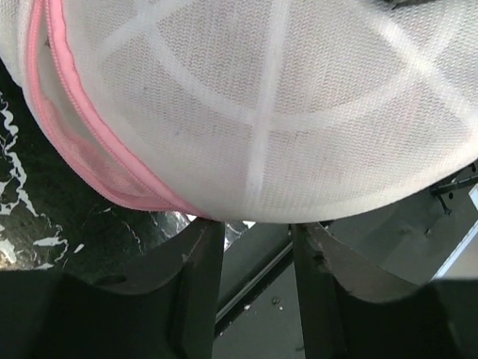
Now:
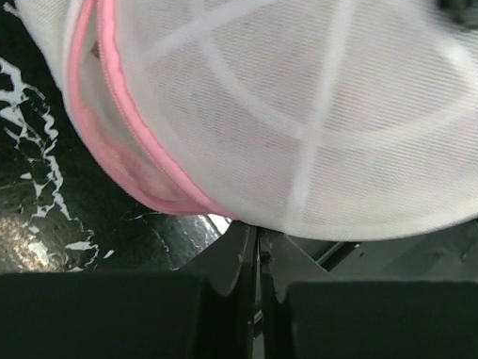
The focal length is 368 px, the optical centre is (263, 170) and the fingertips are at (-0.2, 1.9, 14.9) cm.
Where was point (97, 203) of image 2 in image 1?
[63, 198]
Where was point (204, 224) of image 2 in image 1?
[175, 214]
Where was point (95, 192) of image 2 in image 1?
[61, 187]
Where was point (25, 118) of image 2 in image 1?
out of view
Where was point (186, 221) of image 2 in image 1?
[156, 212]
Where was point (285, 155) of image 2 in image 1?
[238, 141]
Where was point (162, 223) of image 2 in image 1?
[132, 215]
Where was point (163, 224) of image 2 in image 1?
[133, 216]
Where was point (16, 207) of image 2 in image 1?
out of view
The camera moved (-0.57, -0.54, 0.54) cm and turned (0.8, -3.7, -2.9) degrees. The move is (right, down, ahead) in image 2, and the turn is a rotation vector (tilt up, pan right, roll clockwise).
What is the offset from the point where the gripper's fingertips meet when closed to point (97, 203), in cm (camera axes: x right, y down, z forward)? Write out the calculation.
In image 1: (63, 198)
Lens distortion: small
Without the rotation = (63, 198) rotated by (-0.8, 3.7, 2.9) degrees = (91, 193)
Parallax in y = 193 - 203 = -10 px
Pixels from centre = 193 - 170 = 23 px
Depth = (focal length · move down - pixels from centre · move ahead) / parallax = (368 · (-0.54) - 23 · 0.54) / (-10) = (-198.72 - 12.42) / (-10) = -211.14 / (-10) = 21.1 cm
Right of the camera = (x - centre x) · depth / focal length = (97 - 263) · 21.1 / 368 = -9.5 cm
Down from the camera = (y - centre y) · depth / focal length = (203 - 170) · 21.1 / 368 = 1.9 cm
From the fingertips = (right, down, depth) - fingertips = (-9.5, 1.9, 21.1) - (-0.2, 1.9, 14.9) = (-9.3, 0.0, 6.2) cm
Is that point where the fingertips would close? no
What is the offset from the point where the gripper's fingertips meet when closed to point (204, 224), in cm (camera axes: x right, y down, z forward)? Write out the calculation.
In image 1: (175, 214)
Lens distortion: small
Without the rotation = (175, 214) rotated by (-0.8, 3.7, 2.9) degrees = (197, 215)
Parallax in y = 215 - 224 = -9 px, too small to triangulate
Depth by eye ≈ 23.6 cm
Right of the camera = (x - centre x) · depth / focal length = (204 - 263) · 23.6 / 368 = -3.8 cm
Down from the camera = (y - centre y) · depth / focal length = (224 - 170) · 23.6 / 368 = 3.5 cm
From the fingertips = (right, down, depth) - fingertips = (-3.8, 3.5, 23.6) - (-0.2, 1.9, 14.9) = (-3.6, 1.6, 8.7) cm
Is that point where the fingertips would close? no
